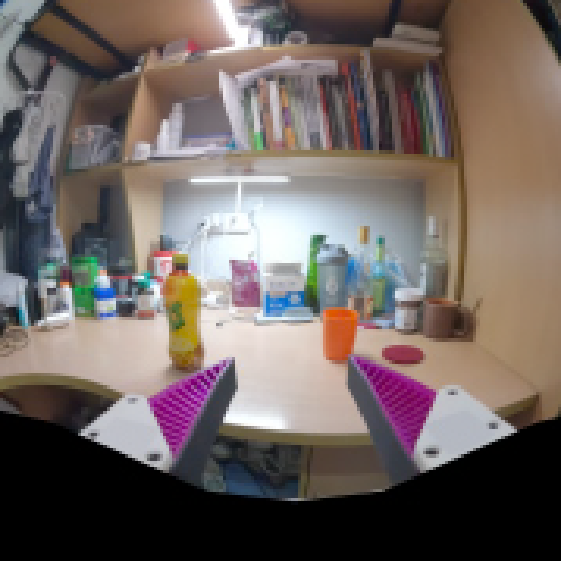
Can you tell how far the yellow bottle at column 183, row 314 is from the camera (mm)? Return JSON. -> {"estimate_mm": 443}
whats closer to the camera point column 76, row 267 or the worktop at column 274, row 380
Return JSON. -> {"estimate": "worktop at column 274, row 380"}
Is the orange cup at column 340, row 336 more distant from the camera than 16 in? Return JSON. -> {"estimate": true}
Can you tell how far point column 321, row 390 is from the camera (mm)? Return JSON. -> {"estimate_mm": 429}
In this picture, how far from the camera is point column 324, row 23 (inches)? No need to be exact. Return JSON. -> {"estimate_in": 24}
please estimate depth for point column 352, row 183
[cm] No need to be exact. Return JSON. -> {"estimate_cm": 97}
